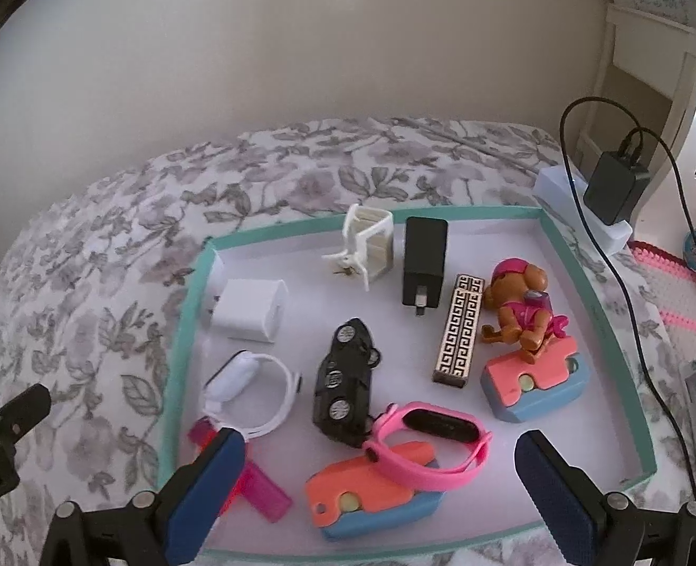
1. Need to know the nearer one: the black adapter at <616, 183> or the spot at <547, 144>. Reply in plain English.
Pretty sure it's the black adapter at <616, 183>.
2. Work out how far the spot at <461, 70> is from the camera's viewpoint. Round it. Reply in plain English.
Roughly 41 cm.
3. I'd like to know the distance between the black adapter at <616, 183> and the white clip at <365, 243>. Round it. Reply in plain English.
About 23 cm, straight-line.
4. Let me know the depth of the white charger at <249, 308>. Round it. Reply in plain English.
The camera is 21 cm from the white charger at <249, 308>.
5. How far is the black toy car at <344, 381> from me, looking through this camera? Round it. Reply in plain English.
Looks like 16 cm.
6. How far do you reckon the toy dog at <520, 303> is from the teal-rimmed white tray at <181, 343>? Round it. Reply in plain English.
I get 22 cm.
